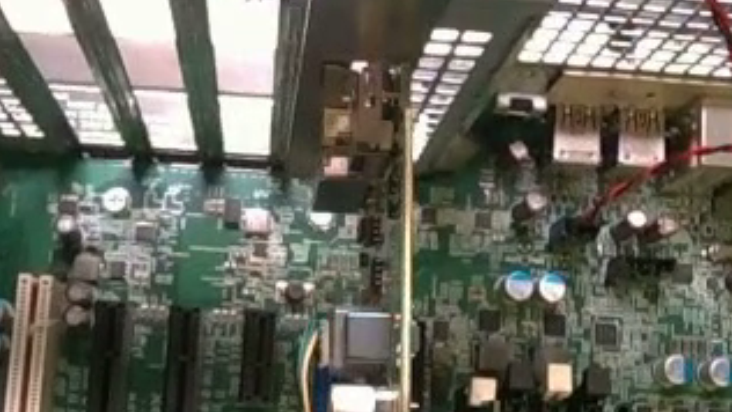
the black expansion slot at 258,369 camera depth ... 25 cm
